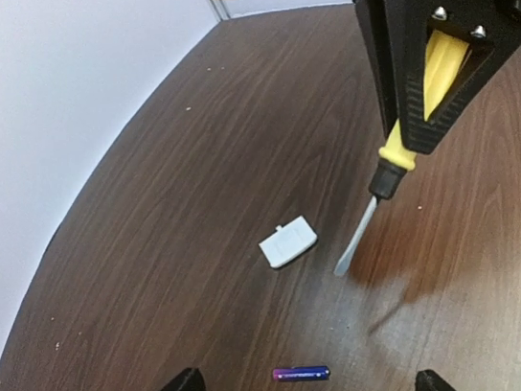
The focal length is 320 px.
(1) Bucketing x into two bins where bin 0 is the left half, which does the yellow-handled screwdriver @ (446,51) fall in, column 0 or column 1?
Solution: Column 1
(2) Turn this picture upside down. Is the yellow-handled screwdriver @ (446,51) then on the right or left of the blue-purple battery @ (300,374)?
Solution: Left
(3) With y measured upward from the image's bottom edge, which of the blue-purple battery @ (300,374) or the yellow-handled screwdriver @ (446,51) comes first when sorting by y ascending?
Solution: The blue-purple battery
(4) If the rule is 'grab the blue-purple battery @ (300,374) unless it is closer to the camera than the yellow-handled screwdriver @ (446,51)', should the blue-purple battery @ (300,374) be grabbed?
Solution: Yes
